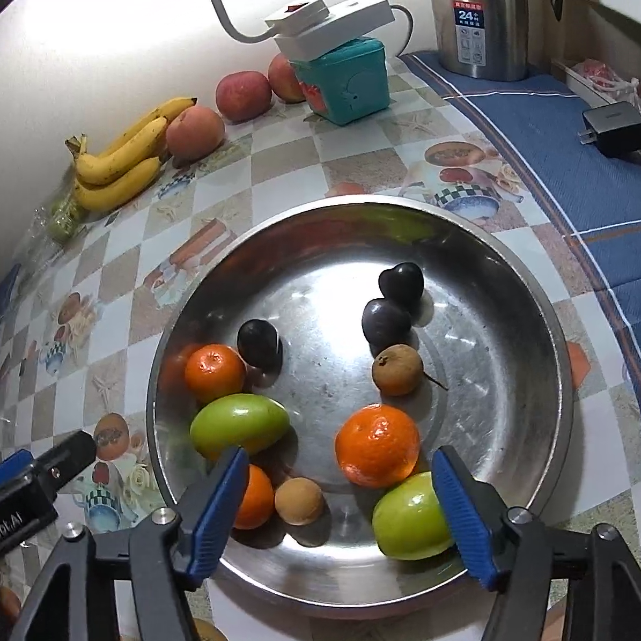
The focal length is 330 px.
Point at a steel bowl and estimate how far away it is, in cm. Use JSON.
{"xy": [544, 340], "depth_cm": 13.9}
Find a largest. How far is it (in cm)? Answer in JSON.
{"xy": [377, 445], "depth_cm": 13.6}
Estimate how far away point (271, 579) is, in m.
0.136
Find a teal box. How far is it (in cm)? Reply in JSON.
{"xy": [351, 83], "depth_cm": 22.6}
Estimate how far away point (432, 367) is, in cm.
17.8
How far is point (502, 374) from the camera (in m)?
0.163
